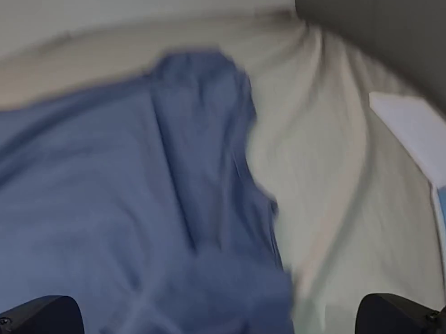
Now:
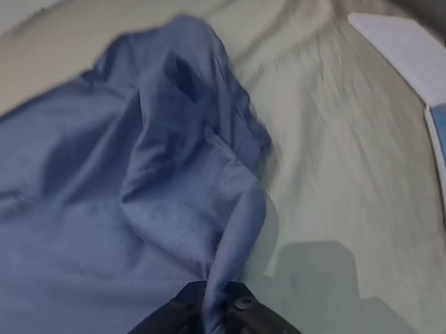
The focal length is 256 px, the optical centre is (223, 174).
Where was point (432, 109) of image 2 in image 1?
[438, 190]
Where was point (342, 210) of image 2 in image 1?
[367, 272]
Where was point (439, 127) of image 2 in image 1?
[443, 205]
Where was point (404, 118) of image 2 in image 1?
[414, 196]
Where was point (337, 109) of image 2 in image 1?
[362, 187]
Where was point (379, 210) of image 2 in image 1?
[395, 272]
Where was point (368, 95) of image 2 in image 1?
[387, 175]
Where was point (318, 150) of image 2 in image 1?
[348, 222]
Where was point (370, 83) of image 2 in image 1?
[388, 164]
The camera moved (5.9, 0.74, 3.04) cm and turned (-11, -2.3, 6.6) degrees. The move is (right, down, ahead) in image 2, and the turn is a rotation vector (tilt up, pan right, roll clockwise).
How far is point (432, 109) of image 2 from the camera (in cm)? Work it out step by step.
Same point in image 1: (438, 190)
Lens distortion: too large to triangulate
Depth by eye ≈ 20.9 cm
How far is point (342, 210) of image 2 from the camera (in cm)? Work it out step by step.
Same point in image 1: (367, 272)
Lens distortion: too large to triangulate
Depth by eye ≈ 17.4 cm
